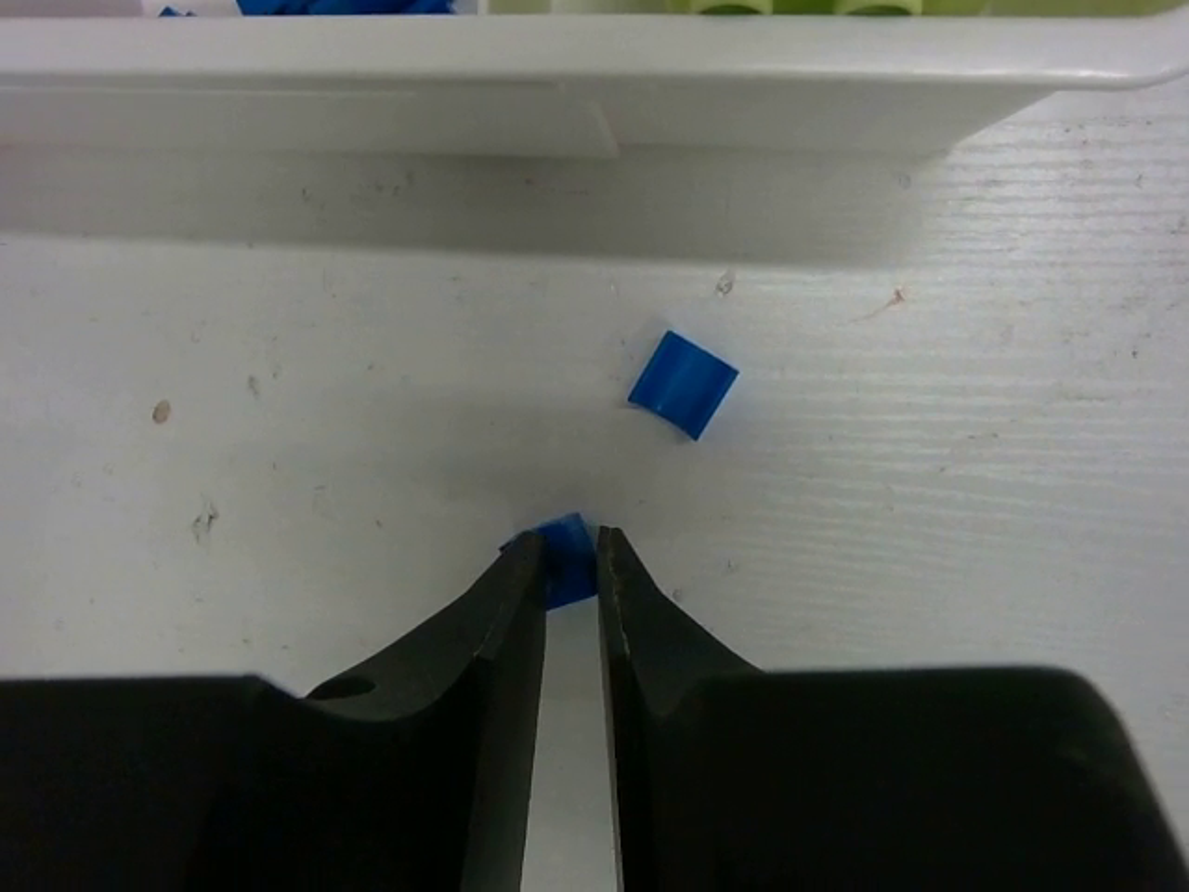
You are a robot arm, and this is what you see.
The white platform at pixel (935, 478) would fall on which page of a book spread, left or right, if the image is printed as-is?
right
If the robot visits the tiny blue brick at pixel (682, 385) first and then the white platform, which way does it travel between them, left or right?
right
